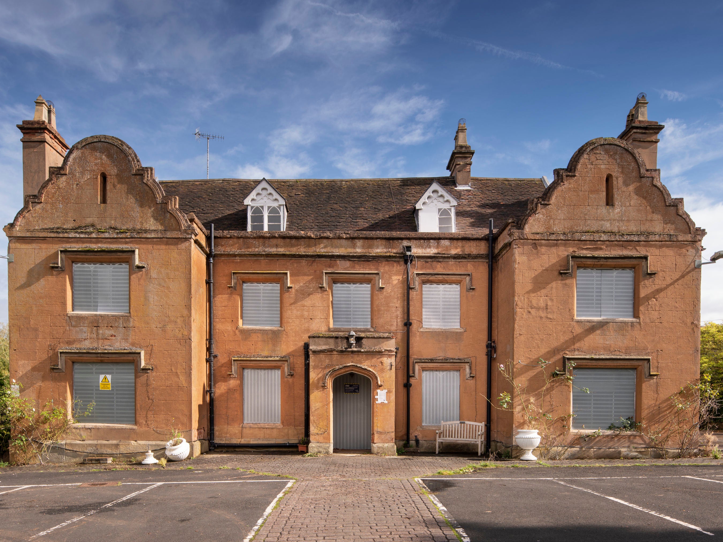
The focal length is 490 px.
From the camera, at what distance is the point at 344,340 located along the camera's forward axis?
1446 cm

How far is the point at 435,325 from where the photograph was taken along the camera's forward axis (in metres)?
15.7

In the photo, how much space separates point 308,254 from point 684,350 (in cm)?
1115

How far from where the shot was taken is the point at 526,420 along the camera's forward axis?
44.9 feet

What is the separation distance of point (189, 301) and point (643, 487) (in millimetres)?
11696

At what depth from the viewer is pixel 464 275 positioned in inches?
620

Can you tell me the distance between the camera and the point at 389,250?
15.7 meters

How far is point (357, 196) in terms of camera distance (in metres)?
18.7

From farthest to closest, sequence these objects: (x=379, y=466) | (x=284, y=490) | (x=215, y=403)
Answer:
1. (x=215, y=403)
2. (x=379, y=466)
3. (x=284, y=490)

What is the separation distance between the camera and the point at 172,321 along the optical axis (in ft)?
45.3

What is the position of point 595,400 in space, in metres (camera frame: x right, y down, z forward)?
(6.60, 3.65, 13.94)

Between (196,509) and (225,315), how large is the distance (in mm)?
7681

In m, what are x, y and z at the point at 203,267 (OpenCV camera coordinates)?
(-4.91, -0.11, 15.30)

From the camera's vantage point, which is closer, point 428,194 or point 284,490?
point 284,490

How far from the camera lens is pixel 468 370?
50.5ft

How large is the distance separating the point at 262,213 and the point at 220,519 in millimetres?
10910

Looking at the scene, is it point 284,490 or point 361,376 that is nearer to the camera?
point 284,490

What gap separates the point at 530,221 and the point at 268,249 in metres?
7.93

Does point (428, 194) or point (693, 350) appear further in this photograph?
point (428, 194)

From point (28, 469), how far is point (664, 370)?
17330 millimetres

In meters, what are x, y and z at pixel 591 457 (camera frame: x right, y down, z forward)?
(6.30, 5.12, 13.54)

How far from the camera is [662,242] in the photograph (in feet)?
46.1

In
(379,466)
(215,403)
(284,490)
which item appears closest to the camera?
(284,490)
